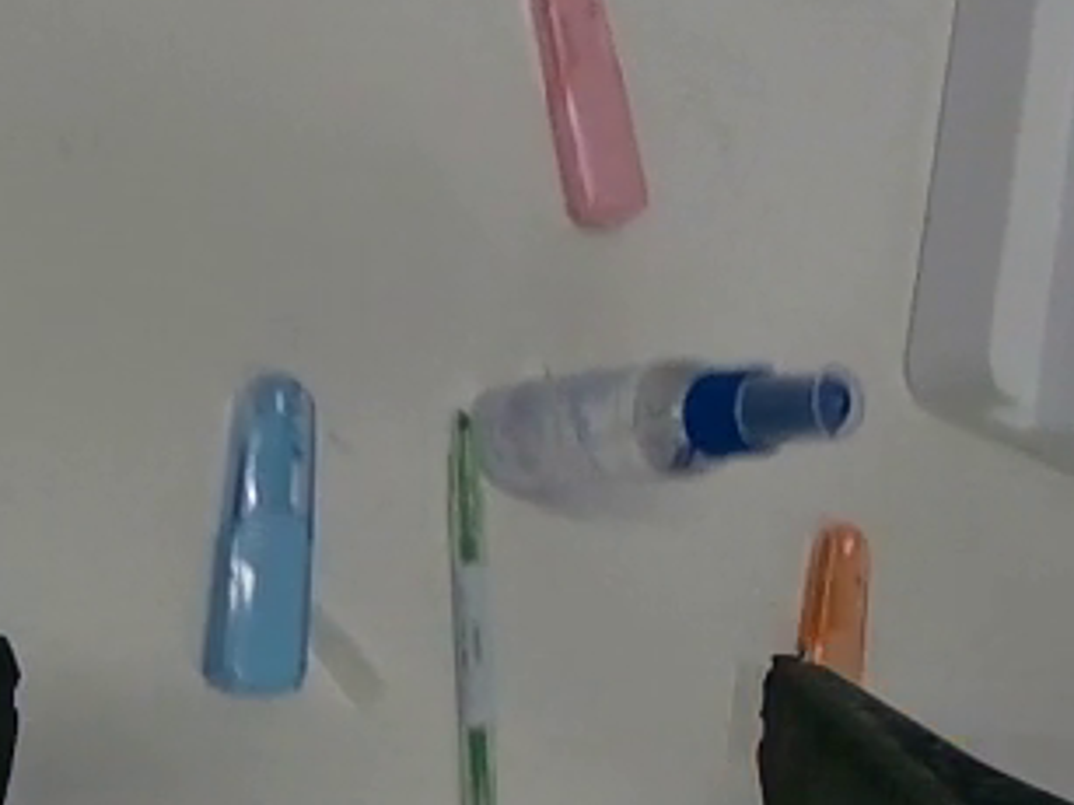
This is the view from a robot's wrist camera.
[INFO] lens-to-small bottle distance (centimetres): 37.4
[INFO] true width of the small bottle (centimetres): 2.9
